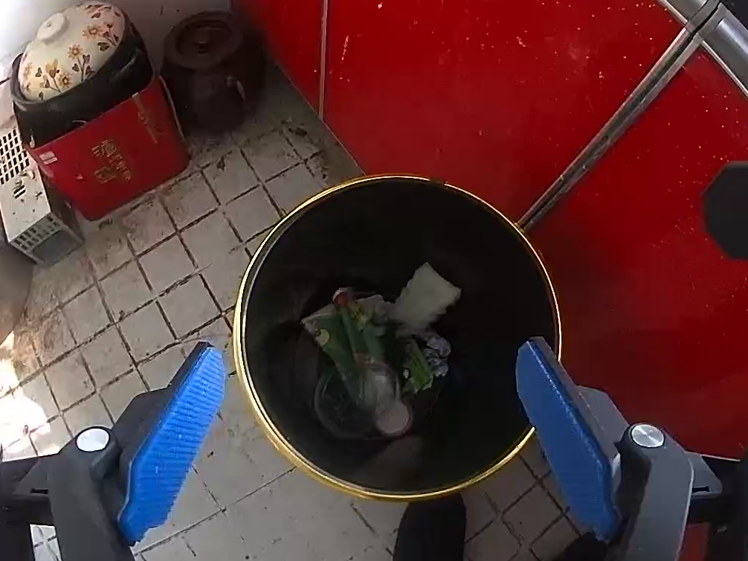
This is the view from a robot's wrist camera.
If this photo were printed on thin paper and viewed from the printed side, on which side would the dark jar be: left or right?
left
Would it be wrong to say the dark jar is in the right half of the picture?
yes
